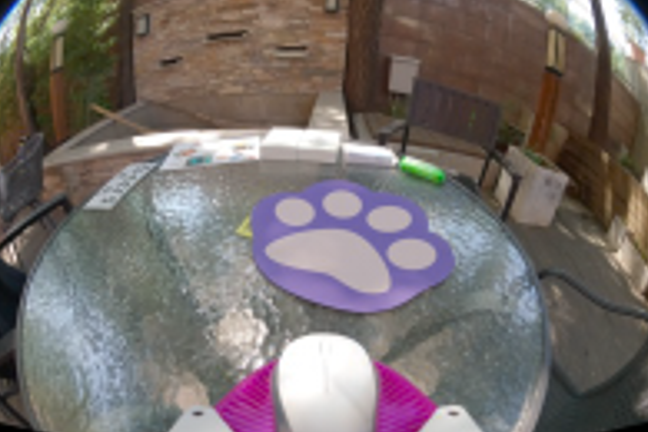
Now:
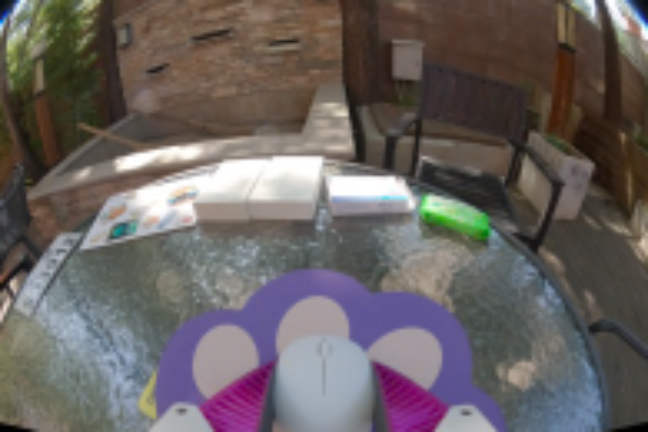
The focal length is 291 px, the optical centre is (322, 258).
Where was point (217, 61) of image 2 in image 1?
[228, 61]
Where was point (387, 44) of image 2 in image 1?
[386, 59]
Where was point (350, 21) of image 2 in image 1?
[355, 35]
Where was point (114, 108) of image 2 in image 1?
[124, 94]
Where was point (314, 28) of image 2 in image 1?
[321, 38]
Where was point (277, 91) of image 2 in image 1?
[281, 94]
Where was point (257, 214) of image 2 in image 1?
[302, 156]
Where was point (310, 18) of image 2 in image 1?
[319, 29]
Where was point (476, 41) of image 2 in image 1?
[470, 61]
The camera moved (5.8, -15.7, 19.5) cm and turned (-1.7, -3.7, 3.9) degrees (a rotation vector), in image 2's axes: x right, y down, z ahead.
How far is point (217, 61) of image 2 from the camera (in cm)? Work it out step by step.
Match in image 1: (228, 61)
Lens distortion: too large to triangulate
Depth ≈ 230.1 cm
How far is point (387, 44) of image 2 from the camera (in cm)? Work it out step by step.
Match in image 1: (386, 59)
Lens distortion: too large to triangulate
Depth ≈ 230.3 cm
